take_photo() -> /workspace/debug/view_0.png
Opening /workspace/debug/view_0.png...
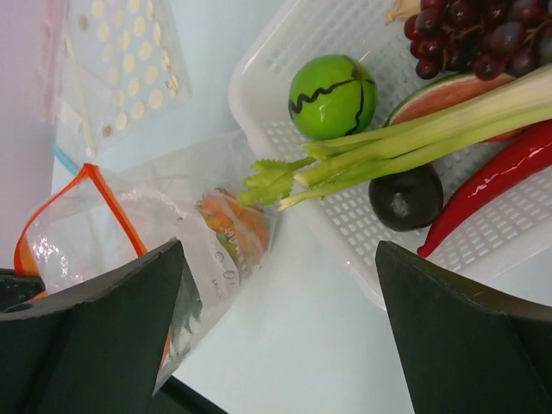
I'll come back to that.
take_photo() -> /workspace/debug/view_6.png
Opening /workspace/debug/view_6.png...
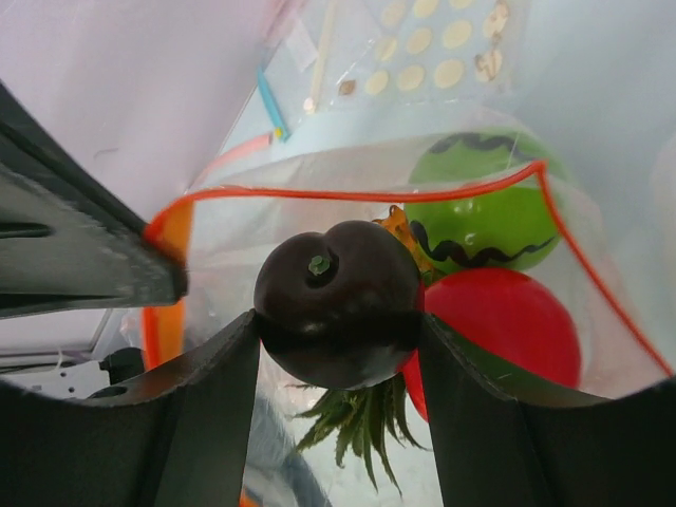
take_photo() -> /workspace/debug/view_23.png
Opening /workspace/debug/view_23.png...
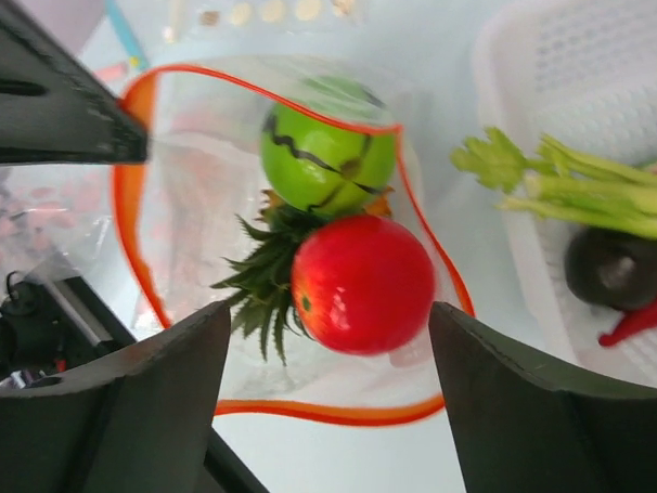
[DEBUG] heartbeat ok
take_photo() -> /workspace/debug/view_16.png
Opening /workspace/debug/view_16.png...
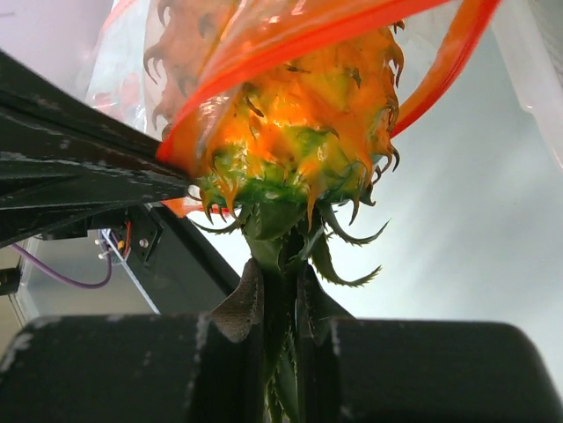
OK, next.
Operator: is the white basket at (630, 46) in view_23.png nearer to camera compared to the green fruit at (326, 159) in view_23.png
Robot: nope
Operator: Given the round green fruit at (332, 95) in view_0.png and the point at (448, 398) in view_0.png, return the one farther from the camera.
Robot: round green fruit at (332, 95) in view_0.png
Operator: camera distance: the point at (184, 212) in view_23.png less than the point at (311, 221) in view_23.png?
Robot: nope
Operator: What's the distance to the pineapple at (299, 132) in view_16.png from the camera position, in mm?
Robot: 103
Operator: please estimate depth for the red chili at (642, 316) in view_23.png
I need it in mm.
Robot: 296
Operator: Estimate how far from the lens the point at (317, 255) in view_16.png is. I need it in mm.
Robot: 130
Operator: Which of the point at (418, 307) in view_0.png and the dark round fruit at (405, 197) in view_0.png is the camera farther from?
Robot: dark round fruit at (405, 197) in view_0.png
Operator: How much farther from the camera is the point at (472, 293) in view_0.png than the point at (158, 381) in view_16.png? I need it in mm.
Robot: 50
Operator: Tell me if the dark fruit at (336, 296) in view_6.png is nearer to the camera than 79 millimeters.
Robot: nope
